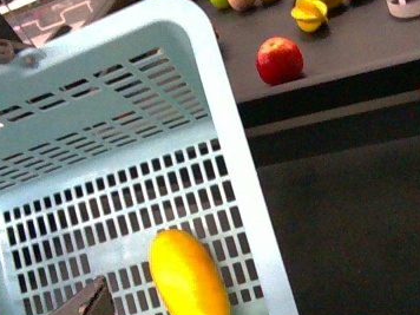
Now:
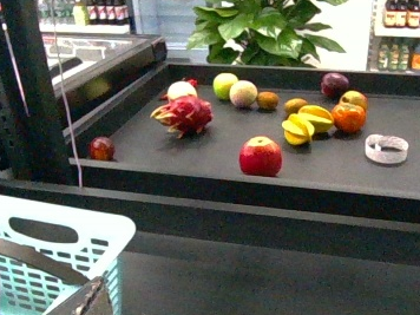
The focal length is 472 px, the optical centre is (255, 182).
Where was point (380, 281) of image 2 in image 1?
out of view
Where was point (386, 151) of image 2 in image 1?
[412, 2]
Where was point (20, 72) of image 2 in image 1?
hidden
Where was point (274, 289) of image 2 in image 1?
[333, 199]
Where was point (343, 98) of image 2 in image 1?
out of view
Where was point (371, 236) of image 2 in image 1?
[418, 110]
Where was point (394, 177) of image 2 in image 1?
out of view
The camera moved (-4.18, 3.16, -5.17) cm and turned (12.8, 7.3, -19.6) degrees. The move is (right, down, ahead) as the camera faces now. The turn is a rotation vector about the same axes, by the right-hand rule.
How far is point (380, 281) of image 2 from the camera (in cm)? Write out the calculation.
In image 1: out of view, so can't triangulate
Depth: about 73.1 cm
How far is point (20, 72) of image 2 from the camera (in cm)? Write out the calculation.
In image 1: hidden, so can't triangulate
Depth: about 86.7 cm
